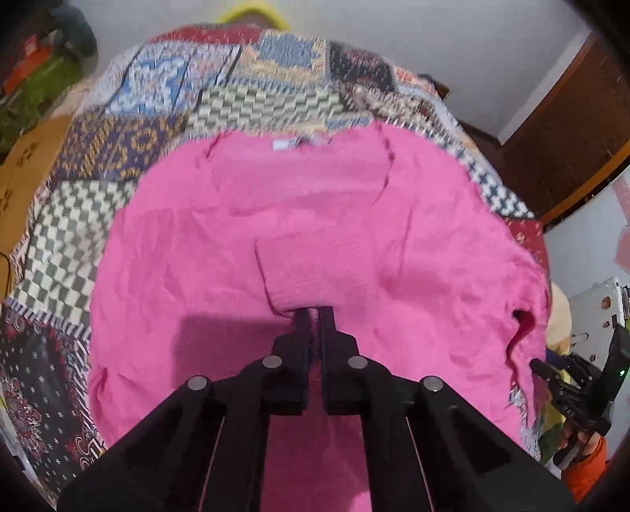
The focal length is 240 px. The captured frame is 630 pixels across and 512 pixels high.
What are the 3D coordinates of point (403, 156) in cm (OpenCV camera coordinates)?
(7.8, -8.7, 19.4)

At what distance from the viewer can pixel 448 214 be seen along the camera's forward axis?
173 mm

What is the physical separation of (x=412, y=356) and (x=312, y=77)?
1.405ft

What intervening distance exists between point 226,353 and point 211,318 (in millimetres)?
22

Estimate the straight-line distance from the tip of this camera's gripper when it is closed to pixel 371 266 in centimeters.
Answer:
4.2

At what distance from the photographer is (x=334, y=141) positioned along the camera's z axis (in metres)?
0.200

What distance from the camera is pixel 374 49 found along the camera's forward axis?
935 mm

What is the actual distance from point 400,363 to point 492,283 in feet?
0.339

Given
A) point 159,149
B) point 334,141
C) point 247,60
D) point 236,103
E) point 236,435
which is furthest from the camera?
point 247,60

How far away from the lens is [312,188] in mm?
163

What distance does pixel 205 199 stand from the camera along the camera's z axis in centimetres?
15.6

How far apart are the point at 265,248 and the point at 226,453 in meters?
0.105

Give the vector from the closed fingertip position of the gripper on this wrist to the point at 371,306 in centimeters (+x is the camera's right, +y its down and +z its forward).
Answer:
(3.1, -0.6, 0.1)

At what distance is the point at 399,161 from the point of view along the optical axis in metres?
0.188

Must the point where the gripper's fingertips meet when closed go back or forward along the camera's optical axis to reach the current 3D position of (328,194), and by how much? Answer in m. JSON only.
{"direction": "forward", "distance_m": 0.031}

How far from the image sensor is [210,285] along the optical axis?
0.428ft

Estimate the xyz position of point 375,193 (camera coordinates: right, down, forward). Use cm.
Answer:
(4.2, -4.3, 16.6)

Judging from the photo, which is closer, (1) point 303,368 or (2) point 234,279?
(1) point 303,368

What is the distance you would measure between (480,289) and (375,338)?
9.4 centimetres

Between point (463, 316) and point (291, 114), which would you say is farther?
point (291, 114)

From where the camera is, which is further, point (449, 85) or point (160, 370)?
point (449, 85)

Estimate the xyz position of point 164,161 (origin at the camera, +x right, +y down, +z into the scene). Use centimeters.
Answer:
(-13.6, -8.3, 17.5)

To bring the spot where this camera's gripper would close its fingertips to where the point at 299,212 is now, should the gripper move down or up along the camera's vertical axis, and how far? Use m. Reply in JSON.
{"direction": "up", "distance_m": 0.062}

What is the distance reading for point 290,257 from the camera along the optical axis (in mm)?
130

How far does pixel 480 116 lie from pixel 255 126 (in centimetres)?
203.3

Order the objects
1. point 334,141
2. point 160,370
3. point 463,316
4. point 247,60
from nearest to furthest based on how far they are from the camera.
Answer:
point 160,370 < point 463,316 < point 334,141 < point 247,60

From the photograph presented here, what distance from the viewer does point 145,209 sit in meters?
0.157
